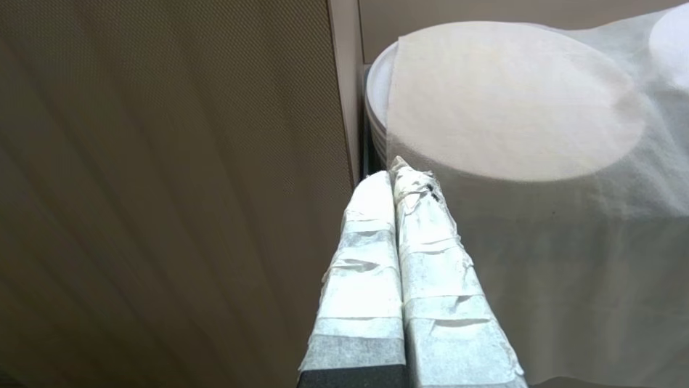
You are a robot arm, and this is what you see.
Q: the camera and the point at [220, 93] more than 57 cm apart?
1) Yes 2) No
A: 2) No
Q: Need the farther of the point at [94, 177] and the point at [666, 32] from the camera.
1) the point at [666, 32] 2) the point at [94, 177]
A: 1) the point at [666, 32]
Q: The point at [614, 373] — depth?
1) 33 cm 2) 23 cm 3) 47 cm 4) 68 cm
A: 3) 47 cm
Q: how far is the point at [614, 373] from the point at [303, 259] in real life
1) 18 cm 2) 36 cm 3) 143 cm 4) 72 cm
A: 2) 36 cm
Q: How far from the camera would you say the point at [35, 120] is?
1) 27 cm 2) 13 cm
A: 1) 27 cm
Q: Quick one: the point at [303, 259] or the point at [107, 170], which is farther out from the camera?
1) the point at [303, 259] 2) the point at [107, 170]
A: 1) the point at [303, 259]
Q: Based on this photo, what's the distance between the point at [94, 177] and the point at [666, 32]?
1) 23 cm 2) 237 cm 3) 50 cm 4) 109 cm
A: 3) 50 cm
